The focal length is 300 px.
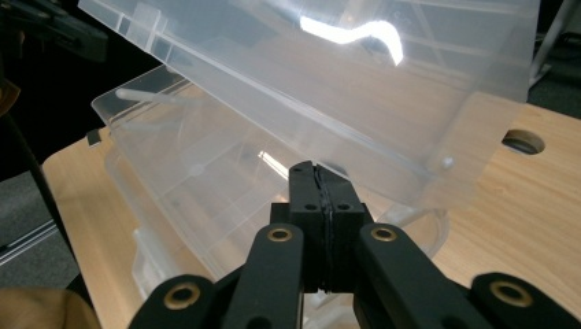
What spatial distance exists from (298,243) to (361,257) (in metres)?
0.016

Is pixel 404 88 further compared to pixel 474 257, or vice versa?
pixel 474 257

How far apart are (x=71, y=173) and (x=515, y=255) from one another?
61.2 cm

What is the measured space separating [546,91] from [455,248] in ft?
5.198

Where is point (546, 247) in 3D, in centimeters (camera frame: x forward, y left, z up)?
(29.5, -25.5, -8.3)

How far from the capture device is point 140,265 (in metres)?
0.277

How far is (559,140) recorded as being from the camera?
1.261ft

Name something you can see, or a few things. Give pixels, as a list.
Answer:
- tilted lid (343, 88)

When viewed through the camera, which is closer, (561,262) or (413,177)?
(413,177)

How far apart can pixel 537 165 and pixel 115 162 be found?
503 millimetres

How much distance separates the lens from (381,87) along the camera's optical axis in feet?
0.322

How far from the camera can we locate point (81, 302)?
0.354 meters

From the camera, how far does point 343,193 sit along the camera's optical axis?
0.290ft

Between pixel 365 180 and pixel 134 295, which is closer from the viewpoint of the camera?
pixel 365 180

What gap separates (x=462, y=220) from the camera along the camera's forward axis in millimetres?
328

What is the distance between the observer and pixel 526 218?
31.8 cm

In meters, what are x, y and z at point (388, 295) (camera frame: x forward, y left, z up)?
(0.056, -0.019, -0.025)

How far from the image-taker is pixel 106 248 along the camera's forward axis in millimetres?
371
